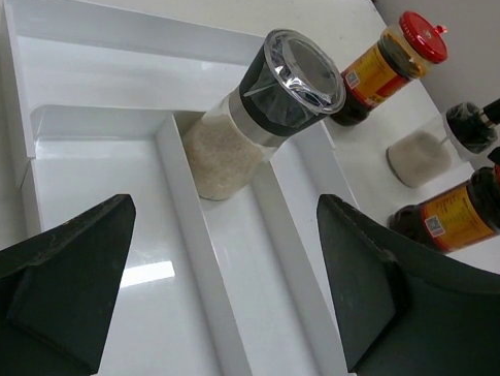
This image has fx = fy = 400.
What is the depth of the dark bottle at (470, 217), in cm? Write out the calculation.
Physical size: about 5.6 cm
Edge pixels: (460, 183), (477, 241)
Size in pixels = sqrt((477 - 460)^2 + (241 - 183)^2) = 60 px
Depth = focal length * physical size / size in pixels = 400 * 5.6 / 60 = 37.3 cm
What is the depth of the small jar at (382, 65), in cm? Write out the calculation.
Physical size: about 5.4 cm
Edge pixels: (370, 48), (399, 88)
Size in pixels = sqrt((399 - 370)^2 + (88 - 48)^2) = 49 px
Depth = focal length * physical size / size in pixels = 400 * 5.4 / 49 = 44.1 cm
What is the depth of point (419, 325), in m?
0.067
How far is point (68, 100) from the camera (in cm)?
30.0
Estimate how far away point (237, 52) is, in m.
0.419
